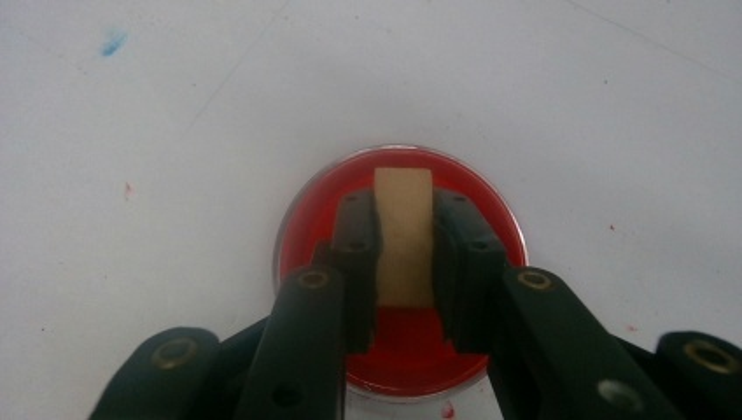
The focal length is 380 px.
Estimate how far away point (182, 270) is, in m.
0.126
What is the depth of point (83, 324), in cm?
12.0
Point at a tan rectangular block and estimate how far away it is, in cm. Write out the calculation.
Position in the image: (403, 237)
Edges: (403, 168), (403, 307)
Apparent span = 307 - 168 = 139 px
Physical span ≈ 3.4 cm
Depth = focal length × physical span / apparent span = 380 × 3.4 / 139 = 9.3 cm
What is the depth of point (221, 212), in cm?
13.1
